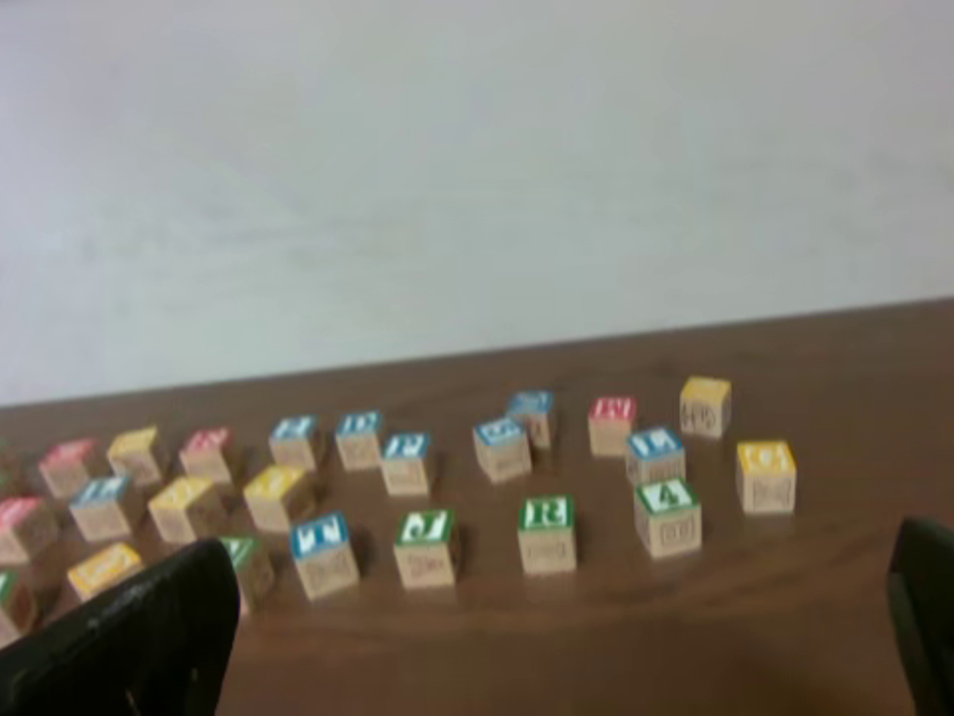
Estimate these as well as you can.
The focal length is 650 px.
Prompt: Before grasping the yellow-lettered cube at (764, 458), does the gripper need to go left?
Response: No.

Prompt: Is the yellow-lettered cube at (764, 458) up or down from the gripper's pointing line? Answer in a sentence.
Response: For pointing at the yellow-lettered cube at (764, 458), the required vertical shift in the gripper's frame is down.

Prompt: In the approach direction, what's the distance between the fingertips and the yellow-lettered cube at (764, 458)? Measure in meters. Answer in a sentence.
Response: The gripper's remaining advance to be level with the yellow-lettered cube at (764, 458) is 0.253 m.

